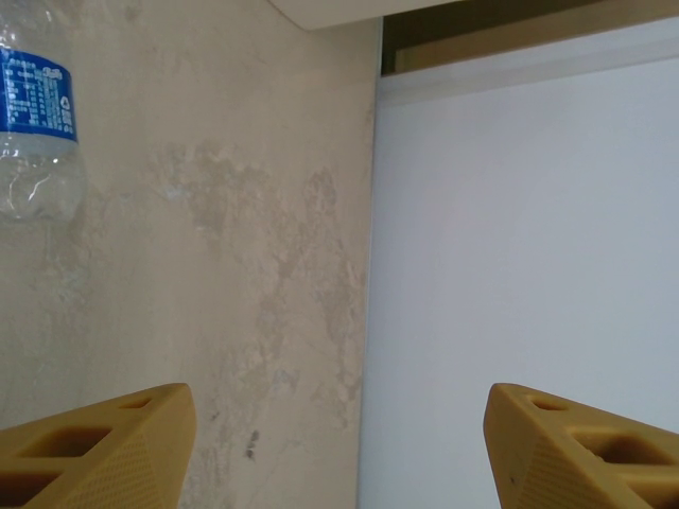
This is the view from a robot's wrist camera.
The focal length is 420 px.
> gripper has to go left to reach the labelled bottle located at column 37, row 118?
Yes.
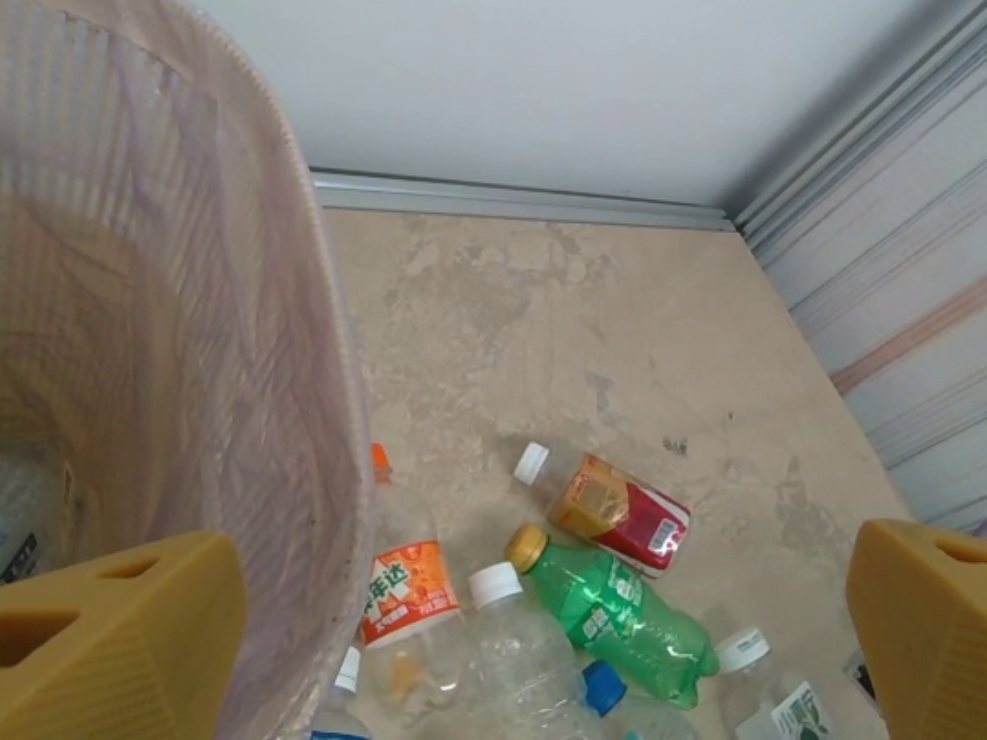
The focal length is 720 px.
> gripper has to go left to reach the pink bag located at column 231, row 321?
Yes.
